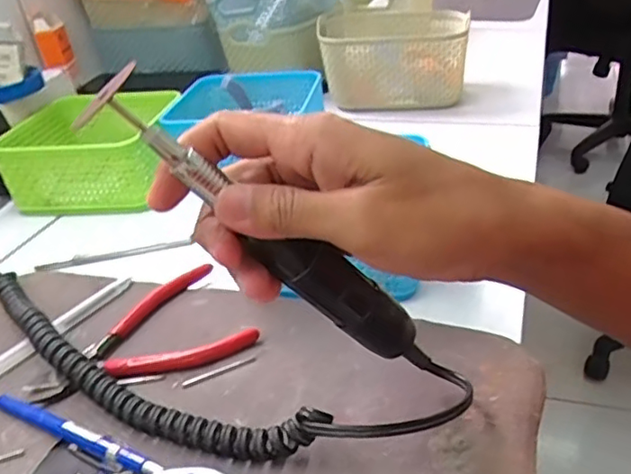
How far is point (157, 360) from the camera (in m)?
0.341
